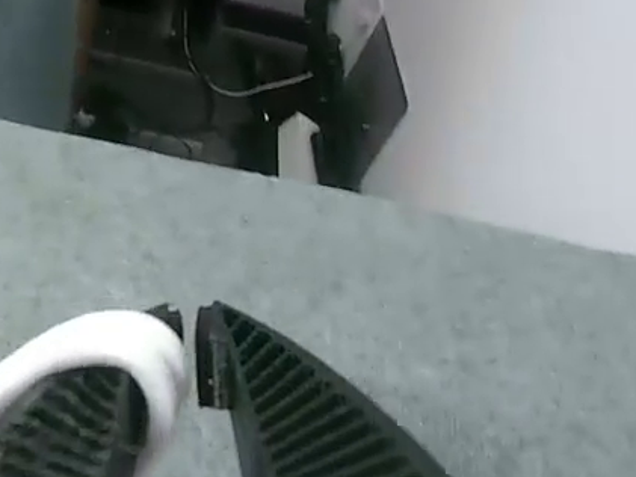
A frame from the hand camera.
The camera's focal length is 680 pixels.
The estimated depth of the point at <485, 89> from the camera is 930 mm.
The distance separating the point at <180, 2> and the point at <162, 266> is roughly 1269 mm.
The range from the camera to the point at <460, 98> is 988 mm.
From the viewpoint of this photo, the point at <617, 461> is 454 mm away.
